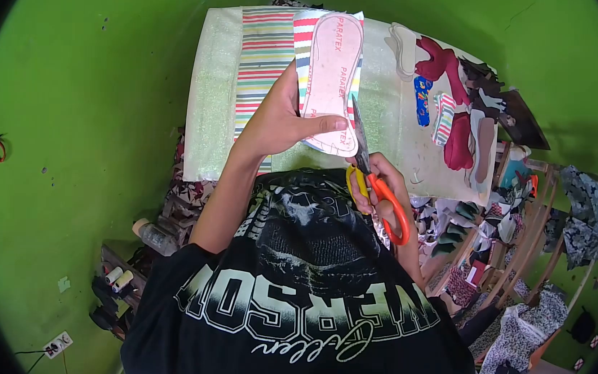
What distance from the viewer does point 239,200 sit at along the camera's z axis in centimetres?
30.5

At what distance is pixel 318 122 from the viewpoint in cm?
23.7

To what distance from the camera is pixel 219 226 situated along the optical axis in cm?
31.1

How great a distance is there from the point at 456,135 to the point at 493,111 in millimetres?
232

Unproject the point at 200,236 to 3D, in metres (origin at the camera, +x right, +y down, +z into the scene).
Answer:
(-0.155, 0.079, 0.322)

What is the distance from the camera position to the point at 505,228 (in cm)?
78.4

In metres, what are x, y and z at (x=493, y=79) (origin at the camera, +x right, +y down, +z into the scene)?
(0.765, -0.420, 0.538)

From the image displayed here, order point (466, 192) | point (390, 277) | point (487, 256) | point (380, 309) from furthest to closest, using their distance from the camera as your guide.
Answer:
1. point (487, 256)
2. point (466, 192)
3. point (390, 277)
4. point (380, 309)

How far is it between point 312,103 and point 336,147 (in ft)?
0.197

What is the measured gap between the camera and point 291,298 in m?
0.202

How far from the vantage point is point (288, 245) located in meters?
0.268

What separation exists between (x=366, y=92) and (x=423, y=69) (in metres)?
0.249

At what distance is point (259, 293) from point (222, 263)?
0.068 meters

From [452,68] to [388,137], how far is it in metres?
0.407

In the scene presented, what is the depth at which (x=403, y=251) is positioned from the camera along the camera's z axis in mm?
317

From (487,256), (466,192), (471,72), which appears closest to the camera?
(471,72)

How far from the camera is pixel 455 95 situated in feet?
1.999

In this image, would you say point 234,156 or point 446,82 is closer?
point 234,156

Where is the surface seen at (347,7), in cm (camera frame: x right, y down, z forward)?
(32.8, -127.7, 116.8)

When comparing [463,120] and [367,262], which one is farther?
[463,120]

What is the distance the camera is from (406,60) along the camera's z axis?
576mm

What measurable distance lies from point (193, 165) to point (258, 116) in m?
0.513

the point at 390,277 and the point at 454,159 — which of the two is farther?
the point at 454,159
